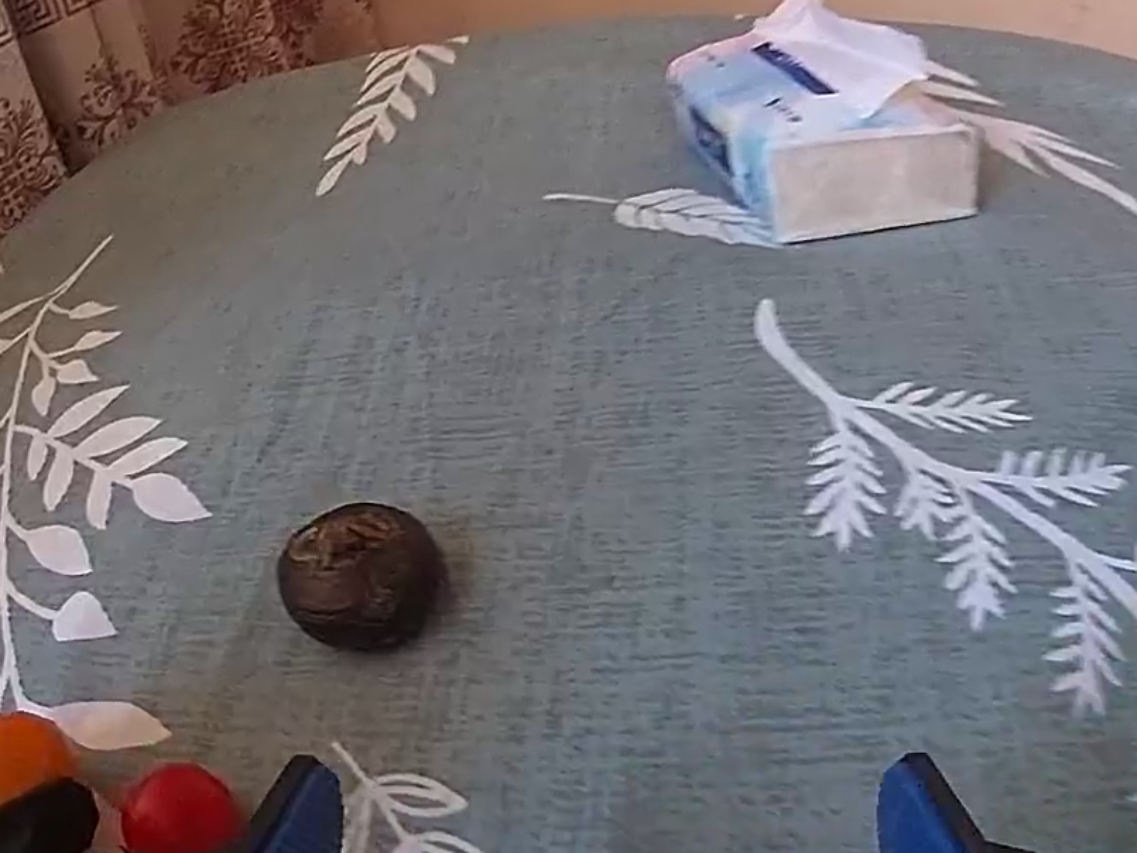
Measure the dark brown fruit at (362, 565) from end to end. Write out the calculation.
Actual size ≈ 3.7 cm
Edges: (330, 644), (387, 506)
Size in the image = √((387 − 330)² + (644 − 506)²) = 149 px
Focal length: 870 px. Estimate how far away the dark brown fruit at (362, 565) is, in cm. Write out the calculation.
Depth = focal length × actual size / size in the image = 870 × 3.7 / 149 = 21.6 cm
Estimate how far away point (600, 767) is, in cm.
18.2
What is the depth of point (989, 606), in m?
0.19
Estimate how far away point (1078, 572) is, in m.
0.20
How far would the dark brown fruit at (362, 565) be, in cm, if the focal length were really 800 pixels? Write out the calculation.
Depth = focal length × actual size / size in the image = 800 × 3.7 / 149 = 19.9 cm
